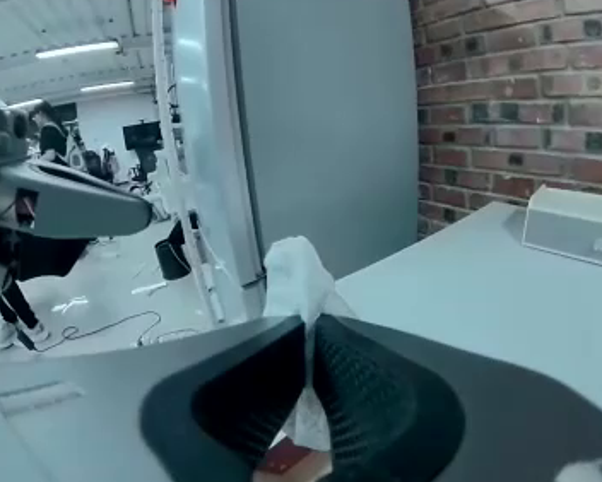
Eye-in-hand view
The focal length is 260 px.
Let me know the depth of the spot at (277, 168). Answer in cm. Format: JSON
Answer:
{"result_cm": 44.9}
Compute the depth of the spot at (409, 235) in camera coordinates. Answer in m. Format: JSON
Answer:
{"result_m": 0.730}
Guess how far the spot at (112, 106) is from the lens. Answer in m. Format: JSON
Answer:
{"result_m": 3.550}
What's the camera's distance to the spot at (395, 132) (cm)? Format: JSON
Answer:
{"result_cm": 57.7}
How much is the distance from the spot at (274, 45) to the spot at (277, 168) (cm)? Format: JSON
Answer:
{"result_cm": 22.0}
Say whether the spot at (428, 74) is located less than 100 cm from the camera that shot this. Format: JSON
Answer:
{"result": true}
